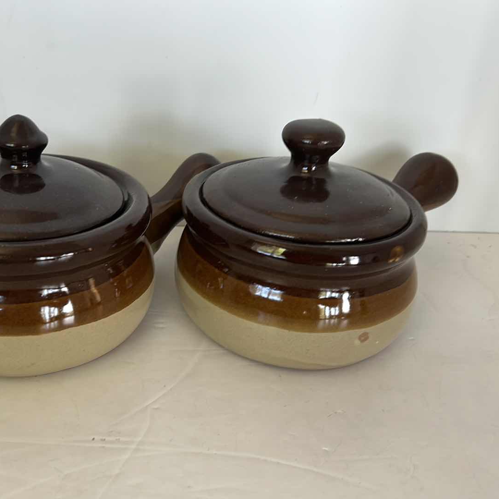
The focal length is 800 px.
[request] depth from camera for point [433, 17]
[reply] 49.2 centimeters.
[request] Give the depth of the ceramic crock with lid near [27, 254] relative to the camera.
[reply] 34.3 centimeters.
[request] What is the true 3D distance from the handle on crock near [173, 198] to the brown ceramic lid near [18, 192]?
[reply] 12.1 centimeters.
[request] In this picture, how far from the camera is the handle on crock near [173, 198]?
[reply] 47.1 centimeters.
